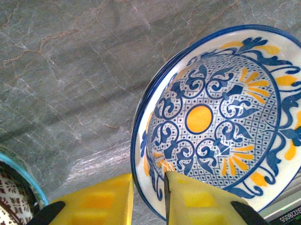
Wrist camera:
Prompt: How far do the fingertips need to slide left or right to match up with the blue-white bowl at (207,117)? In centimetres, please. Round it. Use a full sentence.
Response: Relative to the jaws, the side-to-side position of the blue-white bowl at (207,117) is 4 cm right.

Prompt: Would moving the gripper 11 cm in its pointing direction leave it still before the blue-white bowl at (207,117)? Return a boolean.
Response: False

